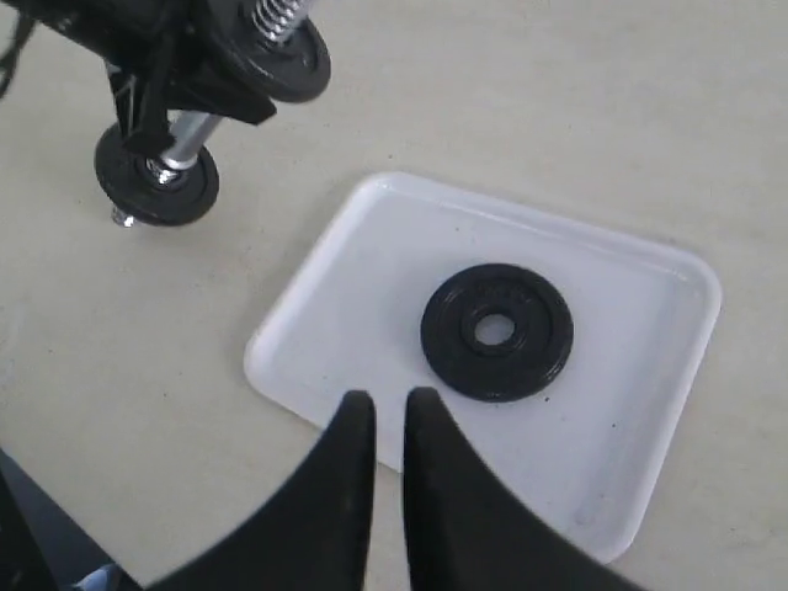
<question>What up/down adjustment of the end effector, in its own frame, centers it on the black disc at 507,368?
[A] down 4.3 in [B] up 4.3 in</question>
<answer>[A] down 4.3 in</answer>
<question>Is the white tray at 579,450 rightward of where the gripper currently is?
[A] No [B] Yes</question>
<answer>[B] Yes</answer>
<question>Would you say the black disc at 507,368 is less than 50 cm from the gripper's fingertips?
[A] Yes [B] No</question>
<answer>[A] Yes</answer>
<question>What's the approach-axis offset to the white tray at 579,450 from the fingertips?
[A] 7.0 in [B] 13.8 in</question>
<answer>[A] 7.0 in</answer>
